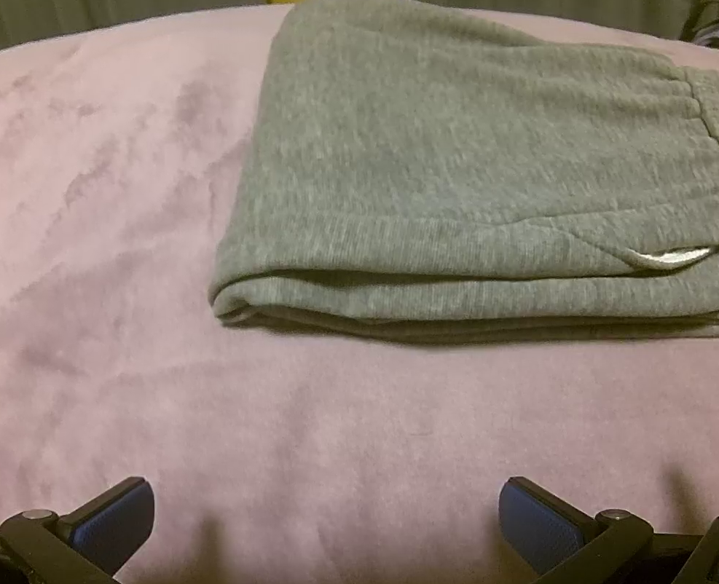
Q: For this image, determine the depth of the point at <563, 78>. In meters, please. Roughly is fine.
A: 0.31 m.
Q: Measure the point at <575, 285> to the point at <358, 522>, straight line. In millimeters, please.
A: That's roughly 130 mm.
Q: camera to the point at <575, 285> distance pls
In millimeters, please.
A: The point at <575, 285> sits about 217 mm away.
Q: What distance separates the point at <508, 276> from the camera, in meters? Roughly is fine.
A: 0.22 m, roughly.
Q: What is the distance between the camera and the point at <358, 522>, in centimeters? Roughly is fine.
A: It's 19 cm away.
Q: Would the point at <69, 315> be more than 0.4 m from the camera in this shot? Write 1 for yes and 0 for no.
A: 0
